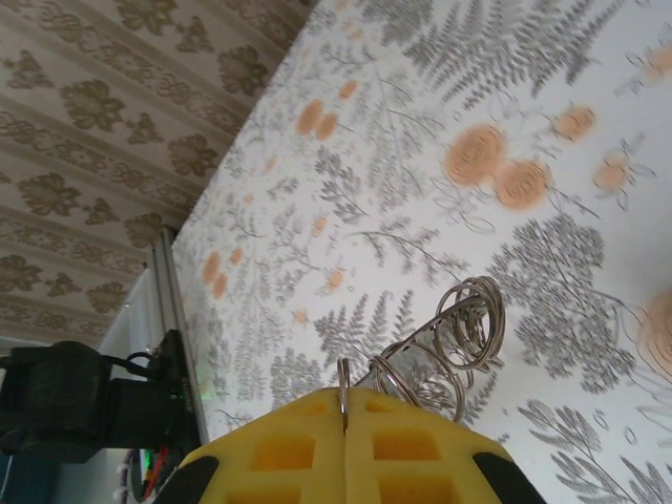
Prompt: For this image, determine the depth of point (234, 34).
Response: 0.537 m

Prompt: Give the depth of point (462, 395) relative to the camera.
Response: 0.198 m

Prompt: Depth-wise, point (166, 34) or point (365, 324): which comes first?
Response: Point (365, 324)

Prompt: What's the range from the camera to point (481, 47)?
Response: 0.277 m

